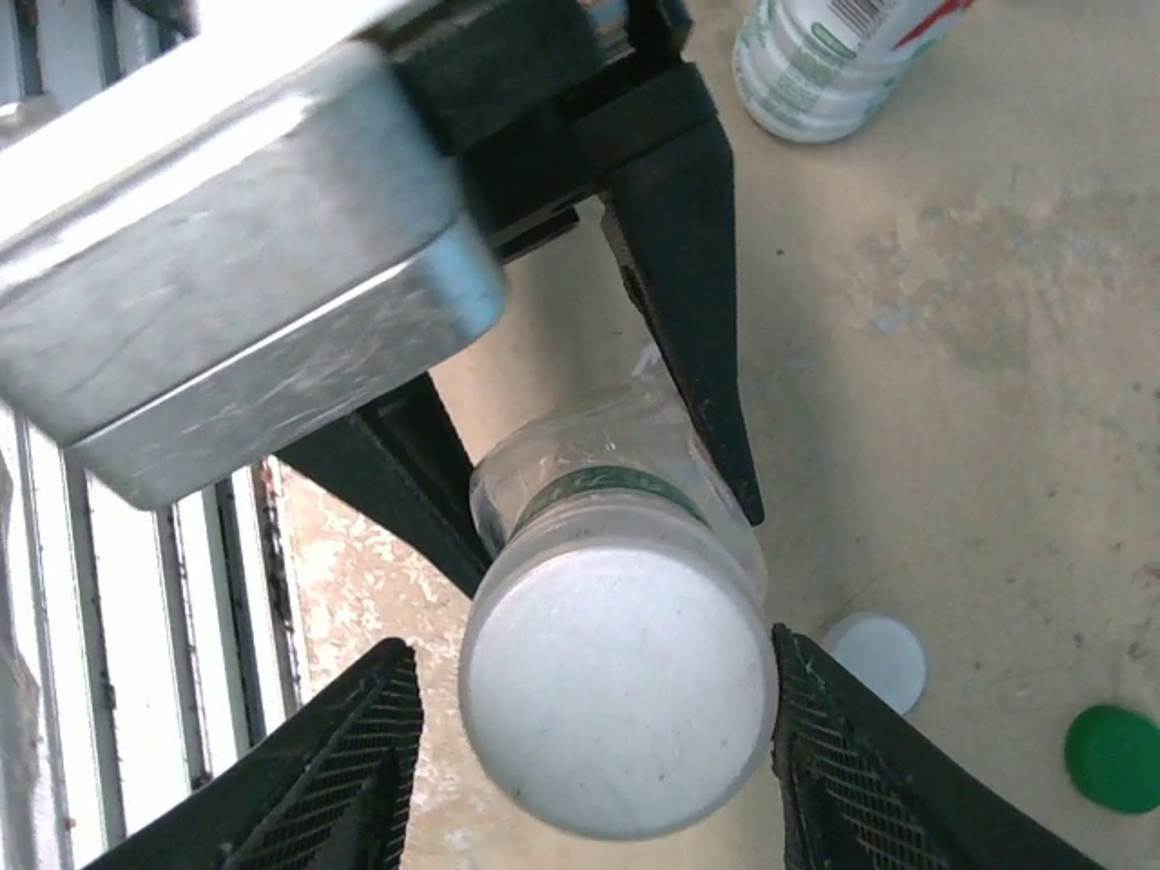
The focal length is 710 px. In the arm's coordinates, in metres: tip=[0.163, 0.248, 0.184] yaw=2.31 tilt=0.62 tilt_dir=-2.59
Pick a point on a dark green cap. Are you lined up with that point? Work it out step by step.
Dark green cap: at (1113, 744)
Going straight down, the gripper lands at: (591, 672)
Gap right in the picture ≈ 0.232 m
Gap up in the picture ≈ -0.071 m
Picture right, in the arm's axes = (cos(yaw), sin(yaw)) = (cos(2.31), sin(2.31)) = (-0.674, 0.739)
Picture up, in the arm's axes = (-sin(yaw), cos(yaw)) = (-0.739, -0.674)
Move = gap right × picture right + gap up × picture up = 0.232 × (-0.674, 0.739) + (-0.071) × (-0.739, -0.674) = (-0.104, 0.219) m
New position = tip + move = (0.163, 0.248) + (-0.104, 0.219) = (0.059, 0.467) m
Length of the move = √((-0.104)² + 0.219²) = 0.242 m
Lined up (within 0.02 m)? 0.242 ≥ 0.02, so no
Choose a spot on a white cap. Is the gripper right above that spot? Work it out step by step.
White cap: at (618, 671)
Going straight down, the gripper lands at: (591, 672)
Gap right in the picture ≈ 0.002 m
Gap up in the picture ≈ 0.002 m
Picture right, in the arm's axes = (cos(yaw), sin(yaw)) = (cos(2.31), sin(2.31)) = (-0.674, 0.739)
Picture up, in the arm's axes = (-sin(yaw), cos(yaw)) = (-0.739, -0.674)
Move = gap right × picture right + gap up × picture up = 0.002 × (-0.674, 0.739) + 0.002 × (-0.739, -0.674) = (-0.003, 0.000) m
New position = tip + move = (0.163, 0.248) + (-0.003, 0.000) = (0.160, 0.248) m
Length of the move = √((-0.003)² + 0.000²) = 0.003 m
Lined up (within 0.02 m)? 0.003 < 0.02, so yes
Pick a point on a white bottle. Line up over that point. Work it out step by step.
White bottle: at (820, 64)
Going straight down, the gripper lands at: (591, 672)
Gap right in the picture ≈ 0.105 m
Gap up in the picture ≈ 0.186 m
Picture right, in the arm's axes = (cos(yaw), sin(yaw)) = (cos(2.31), sin(2.31)) = (-0.674, 0.739)
Picture up, in the arm's axes = (-sin(yaw), cos(yaw)) = (-0.739, -0.674)
Move = gap right × picture right + gap up × picture up = 0.105 × (-0.674, 0.739) + 0.186 × (-0.739, -0.674) = (-0.208, -0.048) m
New position = tip + move = (0.163, 0.248) + (-0.208, -0.048) = (-0.045, 0.200) m
Length of the move = √((-0.208)² + (-0.048)²) = 0.213 m
Lined up before the move (within 0.02 m)? 0.213 ≥ 0.02, so no
